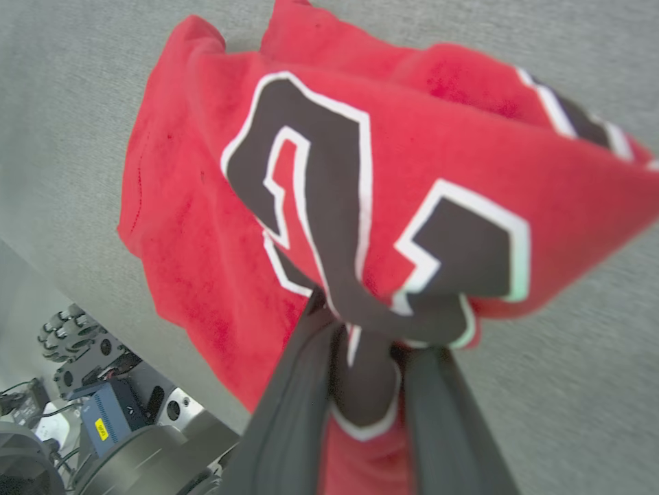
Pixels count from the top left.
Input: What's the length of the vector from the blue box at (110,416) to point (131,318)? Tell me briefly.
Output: Looks like 394 mm.
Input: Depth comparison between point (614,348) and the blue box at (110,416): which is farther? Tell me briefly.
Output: The blue box at (110,416) is the farther one.
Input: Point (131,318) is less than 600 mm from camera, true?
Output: yep
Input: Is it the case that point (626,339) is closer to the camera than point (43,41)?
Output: yep
